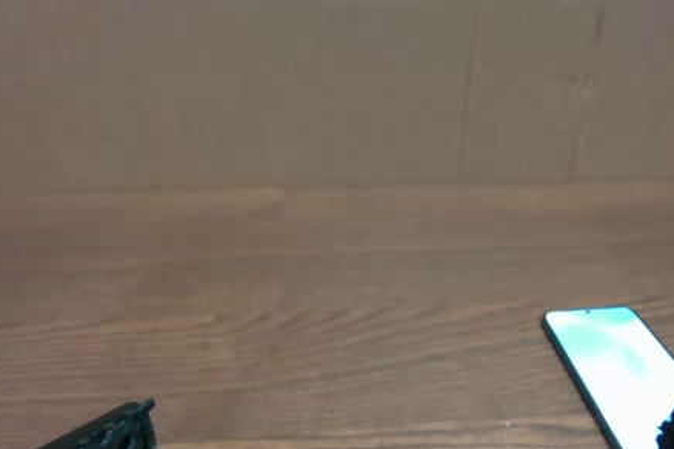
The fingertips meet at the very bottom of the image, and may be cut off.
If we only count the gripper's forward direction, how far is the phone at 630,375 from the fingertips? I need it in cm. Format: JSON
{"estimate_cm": 19.1}
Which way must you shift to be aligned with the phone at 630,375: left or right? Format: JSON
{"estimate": "right"}
